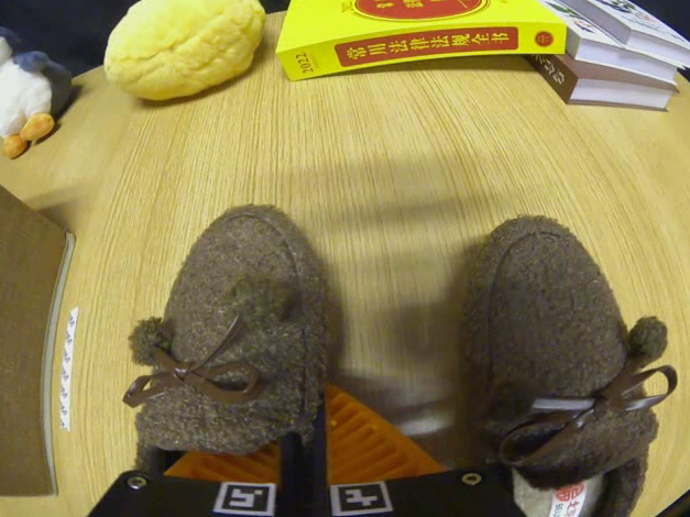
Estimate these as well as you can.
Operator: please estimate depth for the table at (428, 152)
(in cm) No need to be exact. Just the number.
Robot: 24
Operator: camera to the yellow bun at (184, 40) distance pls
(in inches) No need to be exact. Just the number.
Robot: 9
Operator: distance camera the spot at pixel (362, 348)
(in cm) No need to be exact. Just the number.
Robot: 19
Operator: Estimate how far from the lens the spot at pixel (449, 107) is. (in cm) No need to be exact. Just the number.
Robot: 25
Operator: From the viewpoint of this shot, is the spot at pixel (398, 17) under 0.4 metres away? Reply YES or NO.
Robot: YES
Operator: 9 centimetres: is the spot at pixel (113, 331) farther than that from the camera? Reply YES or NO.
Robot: YES
